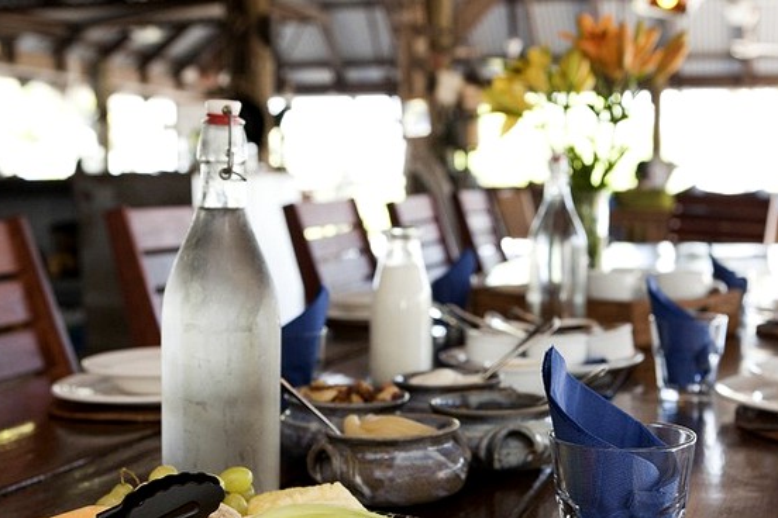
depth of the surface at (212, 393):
147 centimeters
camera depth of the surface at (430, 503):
154 centimeters
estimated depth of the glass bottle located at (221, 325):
146 centimeters
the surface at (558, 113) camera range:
248 centimeters
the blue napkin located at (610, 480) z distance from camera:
133 centimeters
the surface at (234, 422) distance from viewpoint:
147 centimeters
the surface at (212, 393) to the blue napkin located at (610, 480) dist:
33 centimeters
